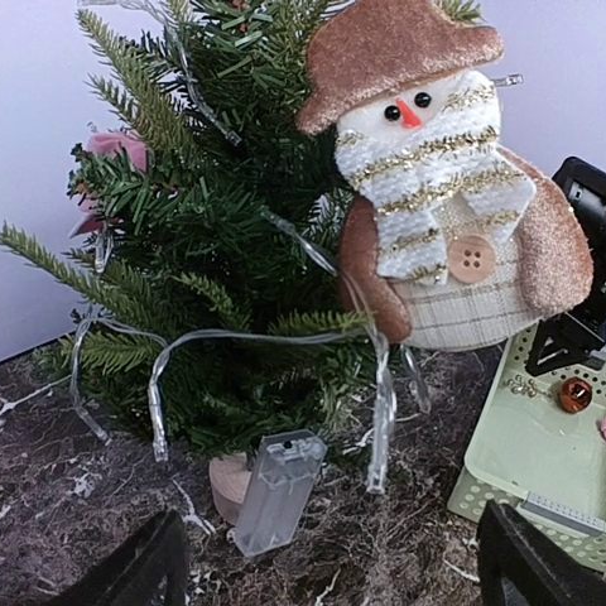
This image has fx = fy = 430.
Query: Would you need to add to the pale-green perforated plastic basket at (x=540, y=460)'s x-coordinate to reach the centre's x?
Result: no
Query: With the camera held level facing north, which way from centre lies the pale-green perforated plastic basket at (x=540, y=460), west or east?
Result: east
